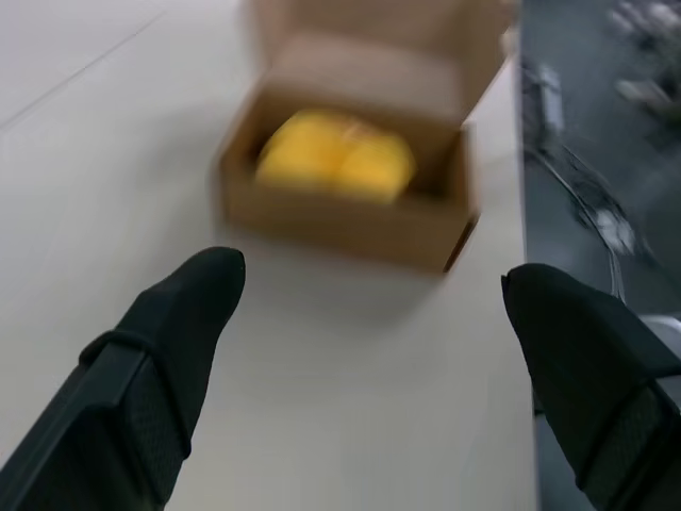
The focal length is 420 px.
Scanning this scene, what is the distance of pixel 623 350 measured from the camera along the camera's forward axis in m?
0.065

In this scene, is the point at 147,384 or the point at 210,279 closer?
the point at 147,384

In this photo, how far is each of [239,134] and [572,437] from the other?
0.230 metres

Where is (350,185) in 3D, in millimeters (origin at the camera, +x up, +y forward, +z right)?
(41, 241, 6)

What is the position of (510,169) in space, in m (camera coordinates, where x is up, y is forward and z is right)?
(0.069, 0.330, 0.134)

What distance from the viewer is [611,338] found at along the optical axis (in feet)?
0.223

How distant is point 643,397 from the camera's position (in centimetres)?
6.1

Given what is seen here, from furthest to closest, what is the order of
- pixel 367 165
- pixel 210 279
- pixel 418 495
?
1. pixel 367 165
2. pixel 418 495
3. pixel 210 279

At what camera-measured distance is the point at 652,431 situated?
0.194 ft

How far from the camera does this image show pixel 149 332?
0.212 feet

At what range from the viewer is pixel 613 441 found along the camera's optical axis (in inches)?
2.59

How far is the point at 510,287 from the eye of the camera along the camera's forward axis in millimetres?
102

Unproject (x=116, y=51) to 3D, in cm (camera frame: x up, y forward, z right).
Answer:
(19.8, 40.1, -21.6)

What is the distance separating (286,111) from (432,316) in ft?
0.534

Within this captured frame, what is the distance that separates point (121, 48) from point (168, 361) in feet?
1.464

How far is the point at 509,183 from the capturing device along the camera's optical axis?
31.9cm

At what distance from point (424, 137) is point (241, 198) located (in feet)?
0.419

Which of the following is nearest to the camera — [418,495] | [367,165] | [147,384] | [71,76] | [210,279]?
[147,384]

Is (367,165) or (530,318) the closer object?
(530,318)

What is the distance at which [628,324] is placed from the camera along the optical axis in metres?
0.070

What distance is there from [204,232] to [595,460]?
0.238 metres

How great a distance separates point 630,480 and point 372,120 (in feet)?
0.813

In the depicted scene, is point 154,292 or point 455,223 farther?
point 455,223
